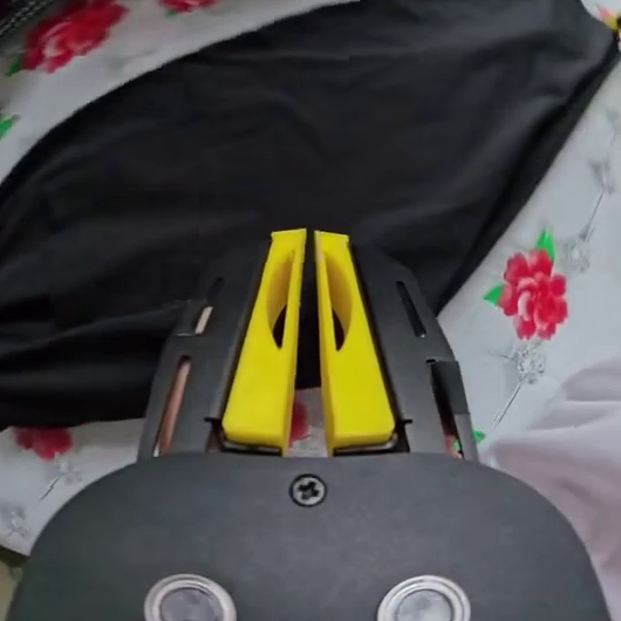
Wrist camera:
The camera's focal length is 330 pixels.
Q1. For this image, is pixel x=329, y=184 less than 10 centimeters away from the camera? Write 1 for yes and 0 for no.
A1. 0

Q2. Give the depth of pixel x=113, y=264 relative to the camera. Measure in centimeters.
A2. ~25.3 centimeters

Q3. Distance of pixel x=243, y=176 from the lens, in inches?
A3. ~10.5 inches

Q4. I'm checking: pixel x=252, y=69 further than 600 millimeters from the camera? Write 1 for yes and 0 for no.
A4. 0

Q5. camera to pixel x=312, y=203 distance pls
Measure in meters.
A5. ~0.268 meters

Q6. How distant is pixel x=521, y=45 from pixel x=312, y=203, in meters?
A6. ~0.389 meters

